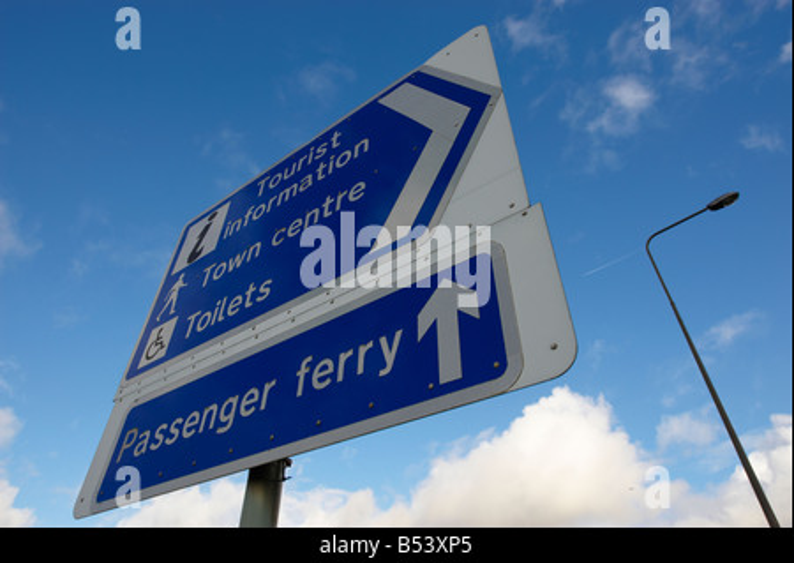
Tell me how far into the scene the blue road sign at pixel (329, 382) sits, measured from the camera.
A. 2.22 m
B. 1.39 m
B
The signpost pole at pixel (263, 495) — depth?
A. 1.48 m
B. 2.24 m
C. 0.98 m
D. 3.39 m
A
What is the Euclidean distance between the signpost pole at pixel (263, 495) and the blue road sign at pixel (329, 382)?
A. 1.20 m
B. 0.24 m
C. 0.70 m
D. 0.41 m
D
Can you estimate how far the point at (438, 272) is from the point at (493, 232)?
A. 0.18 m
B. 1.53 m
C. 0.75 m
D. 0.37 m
A
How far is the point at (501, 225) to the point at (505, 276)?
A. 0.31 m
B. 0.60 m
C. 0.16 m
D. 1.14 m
C
